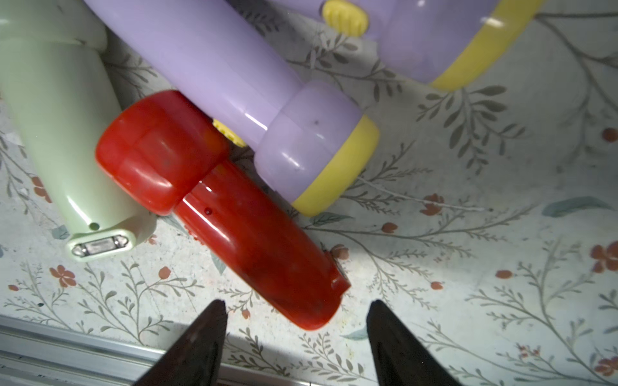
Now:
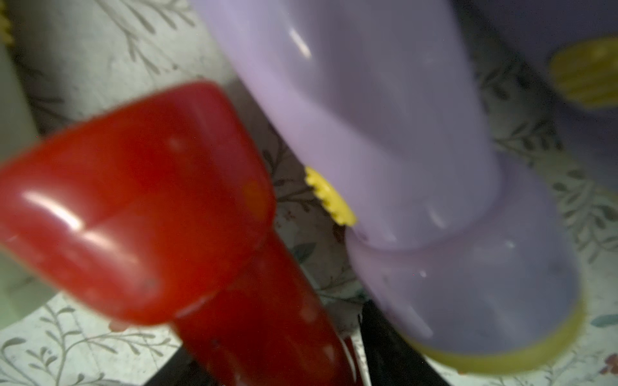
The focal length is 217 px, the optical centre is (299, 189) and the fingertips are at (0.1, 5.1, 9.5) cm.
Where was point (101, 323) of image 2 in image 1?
[154, 273]
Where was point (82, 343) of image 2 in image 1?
[146, 290]
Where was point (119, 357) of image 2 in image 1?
[169, 300]
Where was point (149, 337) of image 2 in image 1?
[183, 281]
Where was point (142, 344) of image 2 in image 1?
[180, 287]
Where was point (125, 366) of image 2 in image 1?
[173, 307]
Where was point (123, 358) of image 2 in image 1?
[171, 300]
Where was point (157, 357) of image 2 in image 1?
[191, 297]
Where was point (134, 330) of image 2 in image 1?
[173, 275]
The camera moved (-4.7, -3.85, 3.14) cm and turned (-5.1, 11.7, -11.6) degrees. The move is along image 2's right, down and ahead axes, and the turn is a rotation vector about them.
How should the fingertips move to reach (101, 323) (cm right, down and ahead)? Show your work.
Same point in image 1: (154, 273)
Lens distortion: small
With the camera's turn undone = (154, 273) rotated by (5.1, -11.7, 11.6) degrees = (69, 225)
Shift in y = 225 - 323 = -98 px
Pixels from centre = 225 - 189 = 36 px
Depth = (focal length * move down - pixels from centre * move ahead) / shift = (217 * (-3.85) - 36 * 3.14) / (-98) = (-835.45 - 113.04) / (-98) = -948.49 / (-98) = 9.7 cm
Right of the camera ~ -8.8 cm
Down from the camera ~ 5.6 cm
From the fingertips = (right, down, depth) - fingertips = (-8.8, 5.6, 9.7) - (0.1, 5.1, 9.5) = (-8.9, 0.5, 0.2) cm
Between the fingers? no
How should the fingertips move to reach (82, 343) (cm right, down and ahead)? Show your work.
Same point in image 1: (146, 290)
Lens distortion: small
With the camera's turn undone = (146, 290) rotated by (5.1, -11.7, 11.6) degrees = (55, 243)
Shift in y = 243 - 343 = -100 px
Pixels from centre = 243 - 189 = 54 px
Depth = (focal length * move down - pixels from centre * move ahead) / shift = (217 * (-3.85) - 54 * 3.14) / (-100) = (-835.45 - 169.56) / (-100) = -1005.01 / (-100) = 10.1 cm
Right of the camera ~ -10.1 cm
Down from the camera ~ 6.8 cm
From the fingertips = (right, down, depth) - fingertips = (-10.1, 6.8, 10.1) - (0.1, 5.1, 9.5) = (-10.2, 1.7, 0.6) cm
Between the fingers? no
